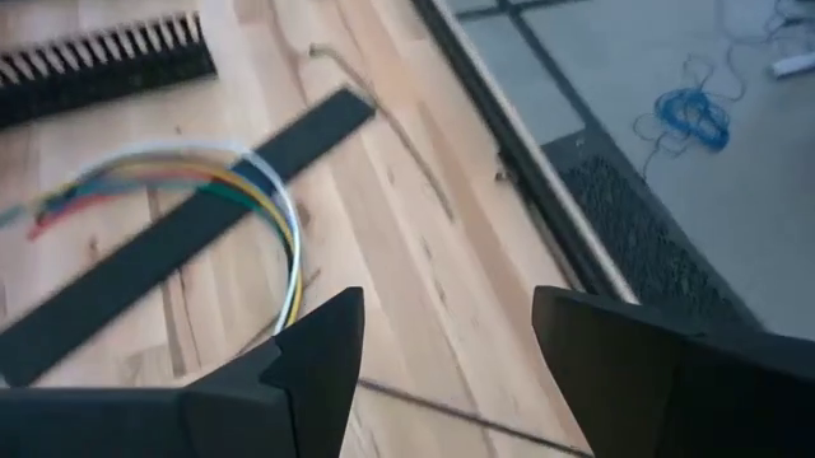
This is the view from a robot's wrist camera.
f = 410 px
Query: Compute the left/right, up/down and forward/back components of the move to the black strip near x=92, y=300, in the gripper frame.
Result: left by 27.8 cm, then down by 12.0 cm, then forward by 20.5 cm
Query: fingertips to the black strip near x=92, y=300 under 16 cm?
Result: no
